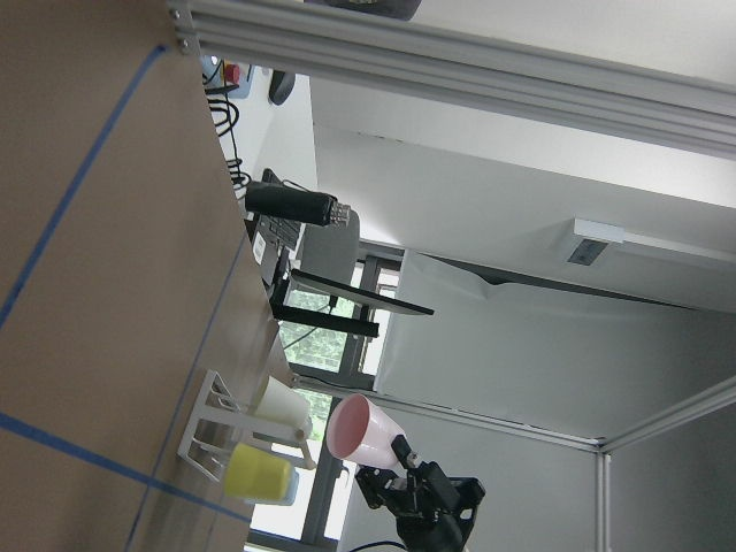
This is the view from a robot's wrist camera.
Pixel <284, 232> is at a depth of 1181 mm.
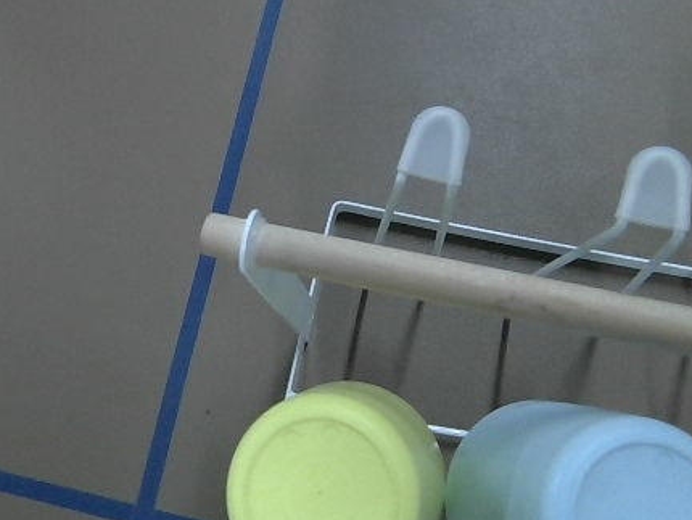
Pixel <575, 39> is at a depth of 417 mm.
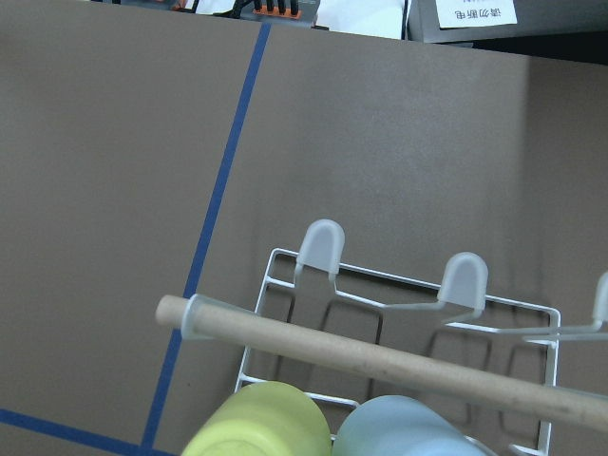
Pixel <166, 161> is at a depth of 405 mm.
